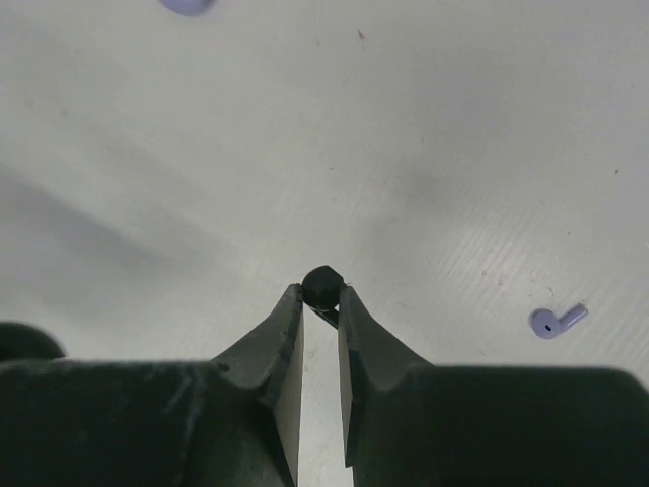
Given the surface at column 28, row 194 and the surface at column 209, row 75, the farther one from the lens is the surface at column 28, row 194.
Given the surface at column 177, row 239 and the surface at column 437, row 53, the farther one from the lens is the surface at column 177, row 239.
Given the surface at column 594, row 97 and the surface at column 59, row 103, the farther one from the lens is the surface at column 59, row 103.
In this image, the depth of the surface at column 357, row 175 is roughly 10 inches.
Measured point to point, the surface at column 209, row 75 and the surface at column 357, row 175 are 5 inches apart.
